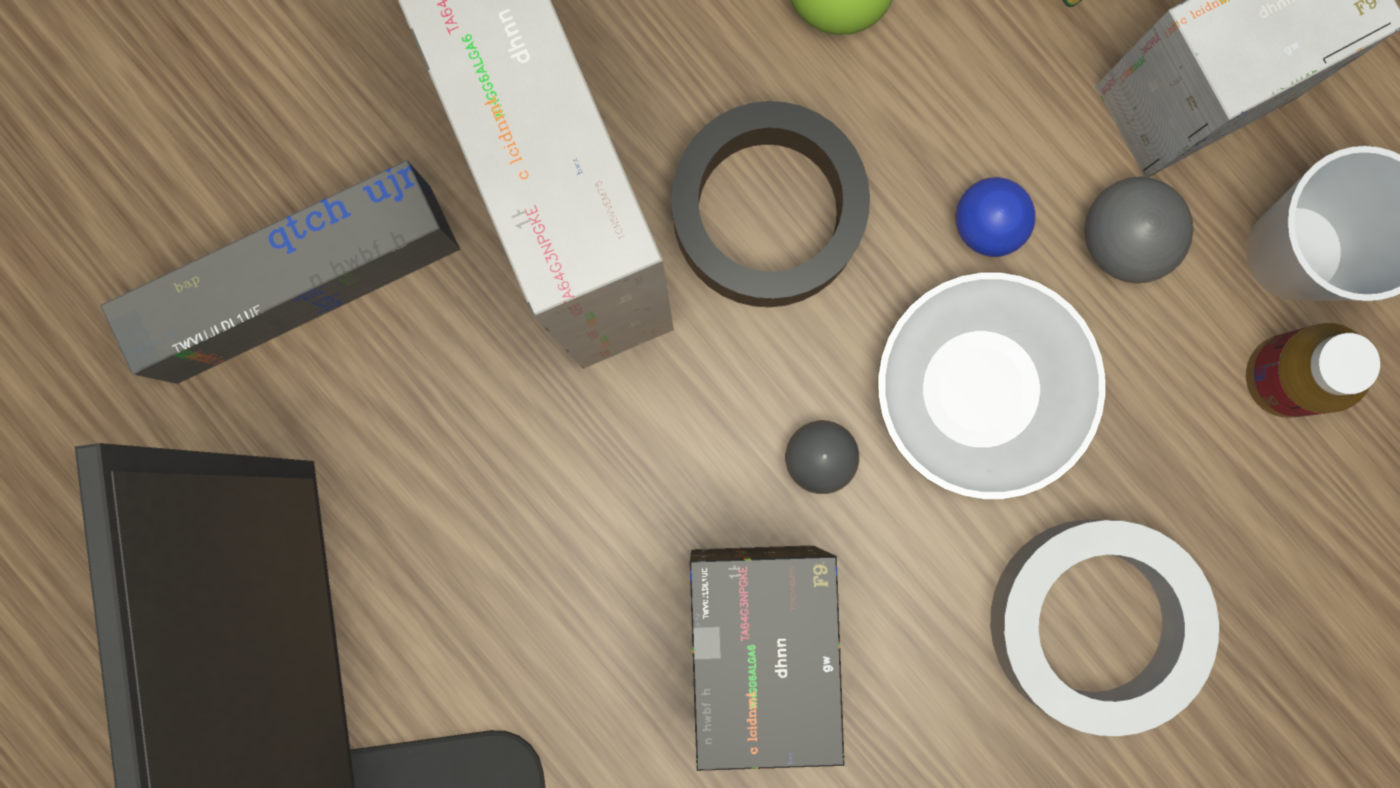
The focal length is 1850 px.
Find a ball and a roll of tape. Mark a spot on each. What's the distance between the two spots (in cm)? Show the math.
Ball: pixel (822, 457), depth ≈ 97.0 cm
Roll of tape: pixel (796, 137), depth ≈ 98.3 cm
Offset in the image plane ≈ 17.0 cm
Depth offset = 98.3 - 97.0 = 1.3 cm
Distance = √(offset in the image plane² + depth offset²) = √(17.0² + 1.3²) = 17.0 cm
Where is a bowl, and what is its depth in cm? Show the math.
Pixel: (992, 385)
Edges: (879, 385), (1104, 385)
Apparent size = 1104 - 879 = 225 px
Physical size ≈ 11.8 cm
Distance = focal length × physical size / apparent size = 1850 × 11.8 / 225 = 97.0 cm
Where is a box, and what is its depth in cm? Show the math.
Pixel: (766, 658)
Edges: (763, 547), (770, 767)
Apparent size = √((770 - 763)² + (767 - 547)²) = 220 px
Physical size ≈ 10.1 cm
Distance = focal length × physical size / apparent size = 1850 × 10.1 / 220 = 84.9 cm
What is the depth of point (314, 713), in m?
0.828
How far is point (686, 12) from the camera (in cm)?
102.3
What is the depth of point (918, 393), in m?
1.005
